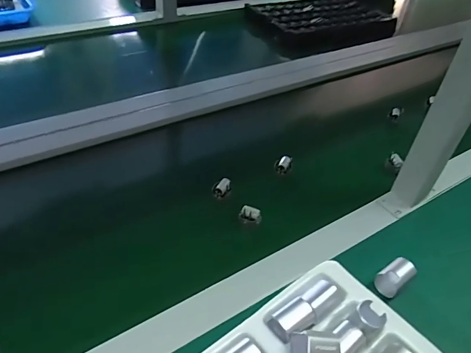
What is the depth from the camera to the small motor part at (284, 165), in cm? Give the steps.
Edge pixels: (291, 157), (277, 172)
True size across the line of sight ≈ 2.9 cm
Apparent size = √((291 - 277)² + (172 - 157)²) = 21 px
Focal length ≈ 390 px
Depth = focal length × true size / apparent size = 390 × 2.9 / 21 = 53.9 cm
